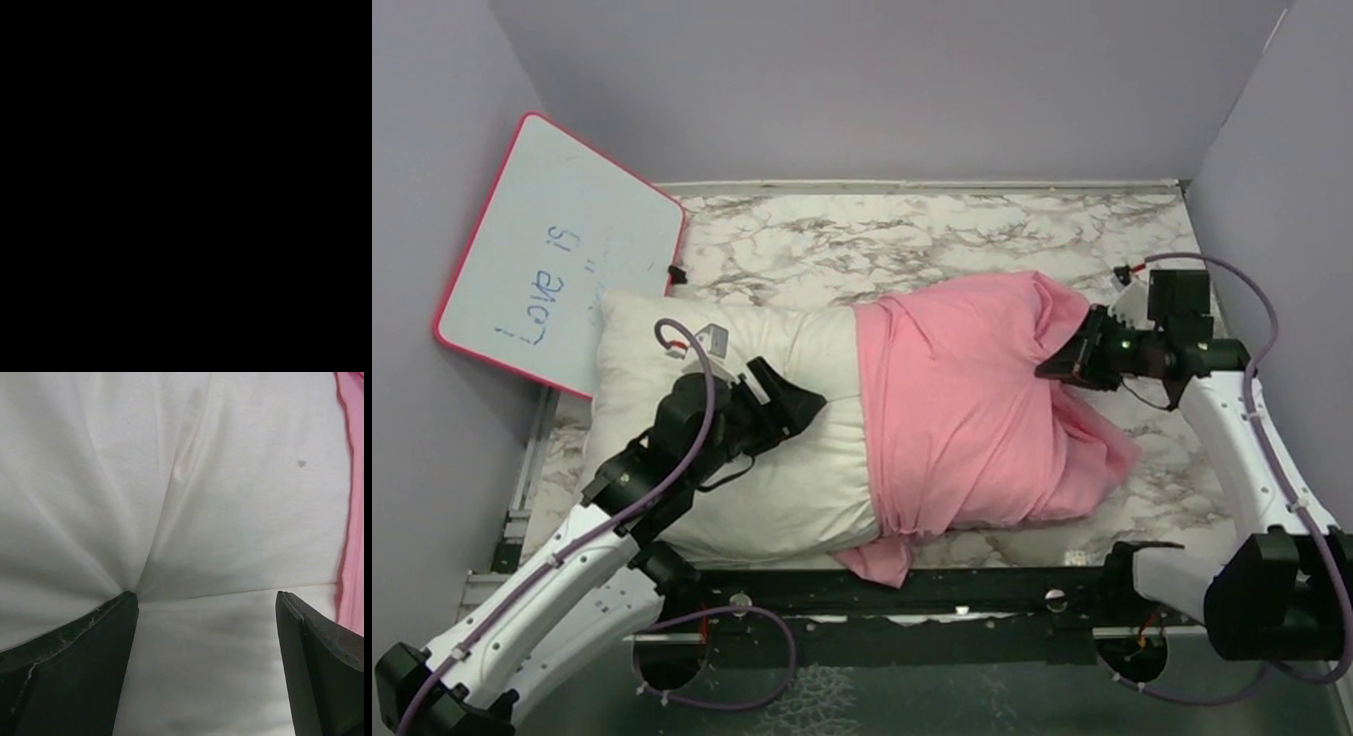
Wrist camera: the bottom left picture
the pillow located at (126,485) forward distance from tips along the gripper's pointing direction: 2 cm
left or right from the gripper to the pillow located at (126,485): left
